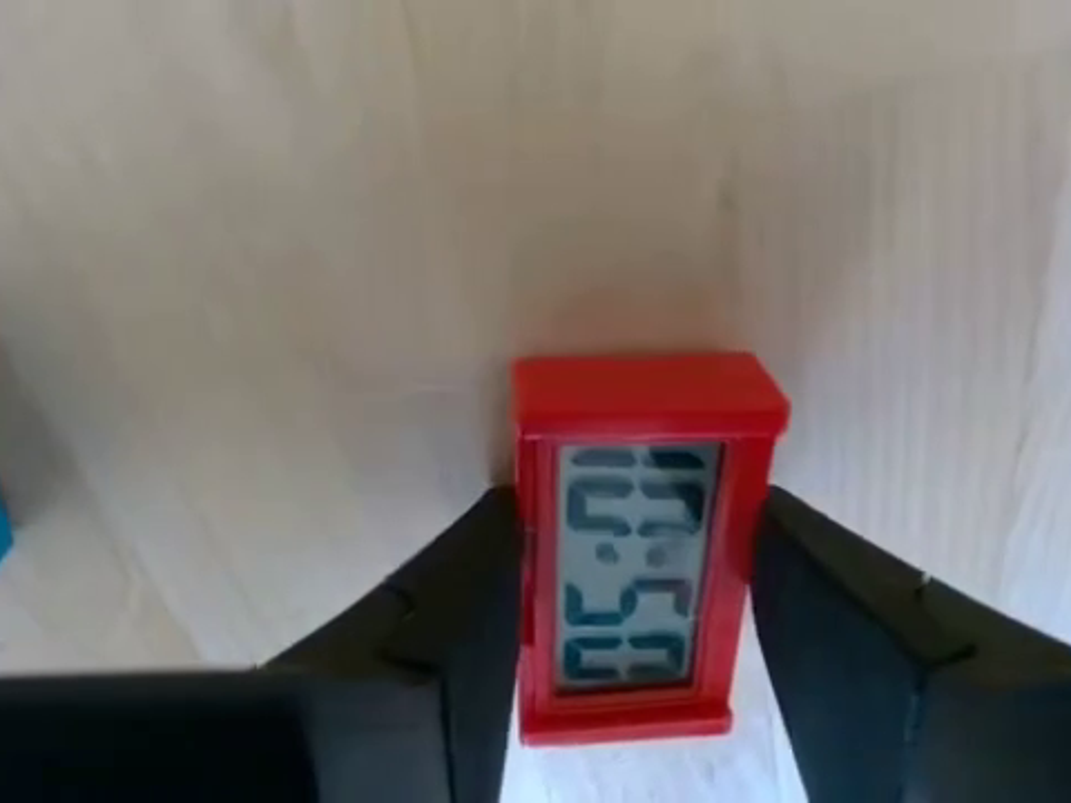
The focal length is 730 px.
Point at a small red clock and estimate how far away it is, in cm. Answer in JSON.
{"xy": [643, 543], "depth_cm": 10.3}
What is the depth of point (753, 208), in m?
0.097
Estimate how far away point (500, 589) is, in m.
0.080
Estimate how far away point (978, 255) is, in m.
0.106
